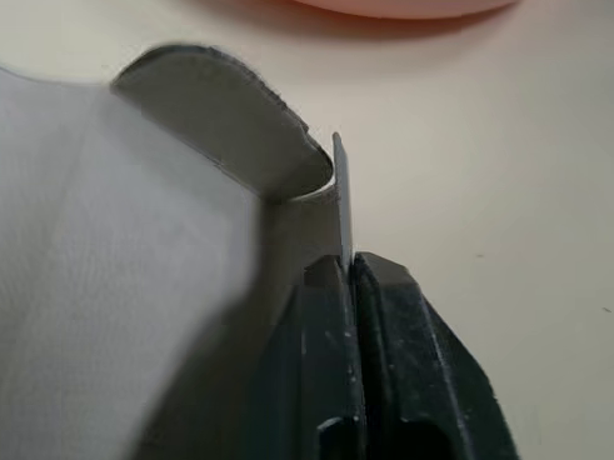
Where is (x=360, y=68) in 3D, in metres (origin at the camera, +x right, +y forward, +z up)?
(0.018, 0.164, 0.054)

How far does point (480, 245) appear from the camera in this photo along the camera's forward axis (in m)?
0.130

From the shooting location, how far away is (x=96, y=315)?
0.091 m

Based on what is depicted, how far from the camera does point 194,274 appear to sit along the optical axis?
0.106 meters

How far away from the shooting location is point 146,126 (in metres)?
0.126

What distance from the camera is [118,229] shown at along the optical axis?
10.4 cm

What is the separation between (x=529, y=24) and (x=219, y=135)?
5.64 inches

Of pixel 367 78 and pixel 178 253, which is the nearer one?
pixel 178 253

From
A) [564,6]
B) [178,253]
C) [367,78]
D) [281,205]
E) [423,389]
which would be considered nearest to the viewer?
[423,389]

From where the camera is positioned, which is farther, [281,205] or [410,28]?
[410,28]

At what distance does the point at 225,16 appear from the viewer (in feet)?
0.568

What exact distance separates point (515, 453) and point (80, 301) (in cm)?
7.6

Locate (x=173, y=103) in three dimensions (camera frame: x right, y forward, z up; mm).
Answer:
(-30, 109, 28)

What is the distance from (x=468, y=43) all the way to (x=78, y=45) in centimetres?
13.4

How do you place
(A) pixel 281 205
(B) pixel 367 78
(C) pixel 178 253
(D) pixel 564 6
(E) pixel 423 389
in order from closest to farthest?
(E) pixel 423 389 → (C) pixel 178 253 → (A) pixel 281 205 → (B) pixel 367 78 → (D) pixel 564 6

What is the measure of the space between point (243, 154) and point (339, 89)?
1.92 inches

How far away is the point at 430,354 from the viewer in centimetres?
6.5

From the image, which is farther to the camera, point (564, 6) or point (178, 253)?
point (564, 6)

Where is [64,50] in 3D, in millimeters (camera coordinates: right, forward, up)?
(-73, 146, 54)

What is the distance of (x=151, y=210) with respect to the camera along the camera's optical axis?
0.360ft

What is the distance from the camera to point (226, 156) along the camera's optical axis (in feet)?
0.399

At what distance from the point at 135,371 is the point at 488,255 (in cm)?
9.1

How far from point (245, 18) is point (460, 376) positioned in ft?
0.497
